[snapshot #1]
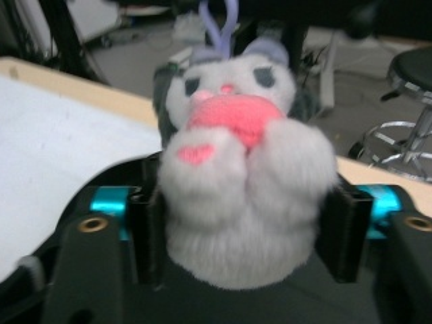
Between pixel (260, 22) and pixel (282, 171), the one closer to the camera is pixel (282, 171).
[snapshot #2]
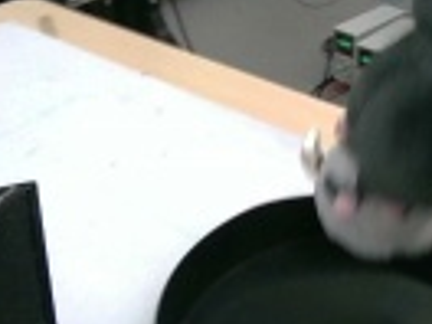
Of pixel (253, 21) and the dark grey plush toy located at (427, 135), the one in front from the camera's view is the dark grey plush toy located at (427, 135).
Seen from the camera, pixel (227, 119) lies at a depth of 0.483 m.
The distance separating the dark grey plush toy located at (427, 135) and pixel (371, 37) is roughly 1.578 m.
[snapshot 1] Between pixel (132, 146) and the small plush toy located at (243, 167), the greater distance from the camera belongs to pixel (132, 146).
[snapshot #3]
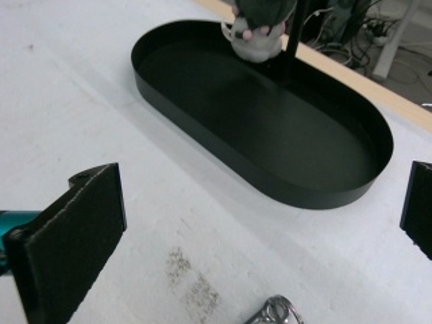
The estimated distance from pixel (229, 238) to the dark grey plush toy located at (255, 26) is 0.199 m.
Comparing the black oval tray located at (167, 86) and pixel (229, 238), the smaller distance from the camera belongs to pixel (229, 238).
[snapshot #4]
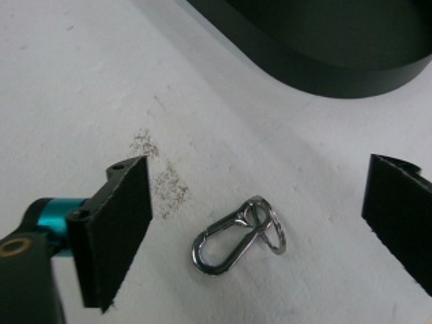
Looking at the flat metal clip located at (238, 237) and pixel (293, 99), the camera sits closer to the flat metal clip located at (238, 237).
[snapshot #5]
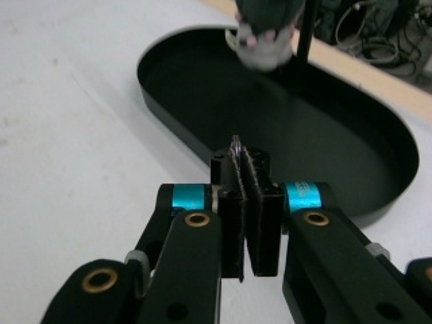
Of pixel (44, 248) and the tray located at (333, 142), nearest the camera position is pixel (44, 248).
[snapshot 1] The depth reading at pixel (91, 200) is 0.080 m.
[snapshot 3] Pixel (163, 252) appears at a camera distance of 0.218 m.
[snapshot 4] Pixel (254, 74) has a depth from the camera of 0.189 m.
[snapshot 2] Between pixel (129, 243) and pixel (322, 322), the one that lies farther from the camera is pixel (129, 243).
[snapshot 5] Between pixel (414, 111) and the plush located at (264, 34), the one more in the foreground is the plush located at (264, 34).
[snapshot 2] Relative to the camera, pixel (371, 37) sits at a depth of 1.746 m.
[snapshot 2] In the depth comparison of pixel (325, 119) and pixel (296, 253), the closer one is pixel (296, 253).
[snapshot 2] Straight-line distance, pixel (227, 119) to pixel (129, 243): 0.133 m.
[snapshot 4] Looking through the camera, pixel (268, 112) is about 0.179 m away.
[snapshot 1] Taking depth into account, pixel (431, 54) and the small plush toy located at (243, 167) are 1.097 m apart.
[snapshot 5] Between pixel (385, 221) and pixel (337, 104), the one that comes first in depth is pixel (385, 221).
